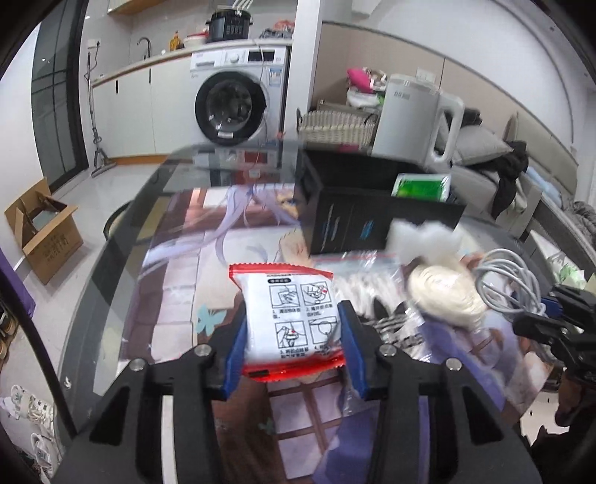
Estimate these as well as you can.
How far away from the viewer does the spot at pixel (x=112, y=350) sit? Roughly is fine.

120 mm

Looking at this photo, is the spot at pixel (x=412, y=116) farther from the camera than the spot at pixel (x=319, y=424)? Answer yes or no.

Yes

Tell me if the spot at pixel (x=432, y=138) is nearer to the camera than 700 mm. Answer yes or no.

Yes

From the camera's viewpoint, is the spot at pixel (x=131, y=248) closer in than the spot at pixel (x=416, y=159)? Answer yes or no.

Yes

Estimate how far from the lens the spot at pixel (x=287, y=376) is. Roughly is fine.

100 mm

